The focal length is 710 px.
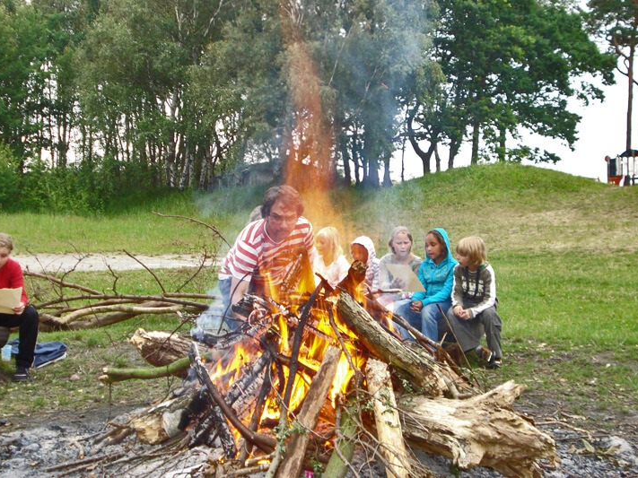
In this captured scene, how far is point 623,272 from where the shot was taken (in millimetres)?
13164

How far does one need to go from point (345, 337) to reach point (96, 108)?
25287 millimetres

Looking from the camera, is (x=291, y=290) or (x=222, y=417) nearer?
(x=222, y=417)

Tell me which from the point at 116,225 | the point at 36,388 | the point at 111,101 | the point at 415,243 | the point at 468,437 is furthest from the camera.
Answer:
the point at 111,101

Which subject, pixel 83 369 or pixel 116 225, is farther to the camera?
pixel 116 225

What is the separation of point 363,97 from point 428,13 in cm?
393

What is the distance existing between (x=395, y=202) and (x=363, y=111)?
3.36 metres

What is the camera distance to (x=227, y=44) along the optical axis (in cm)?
2368

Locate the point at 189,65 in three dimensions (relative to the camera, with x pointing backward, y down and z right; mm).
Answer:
(-26024, -6383, -4763)

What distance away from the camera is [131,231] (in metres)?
20.2

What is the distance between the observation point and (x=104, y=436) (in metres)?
4.18

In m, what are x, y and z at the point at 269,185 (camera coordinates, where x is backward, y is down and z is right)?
(-24.00, -1.83, -1.68)

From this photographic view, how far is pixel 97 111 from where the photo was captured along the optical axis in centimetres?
2715

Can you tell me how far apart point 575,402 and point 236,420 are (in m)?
3.08

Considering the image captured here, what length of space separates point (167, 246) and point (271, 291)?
13.2m

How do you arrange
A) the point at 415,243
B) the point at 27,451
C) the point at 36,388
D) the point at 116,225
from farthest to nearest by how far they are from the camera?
the point at 116,225 > the point at 415,243 > the point at 36,388 > the point at 27,451

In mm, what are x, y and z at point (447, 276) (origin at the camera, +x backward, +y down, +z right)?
(-6976, 371, 1264)

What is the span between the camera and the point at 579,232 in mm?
17993

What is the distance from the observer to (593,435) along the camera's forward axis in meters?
4.63

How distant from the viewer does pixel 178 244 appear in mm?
15966

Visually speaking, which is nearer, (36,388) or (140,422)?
(140,422)

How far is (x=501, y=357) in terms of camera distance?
6639mm

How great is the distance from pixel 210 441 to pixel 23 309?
3551 mm
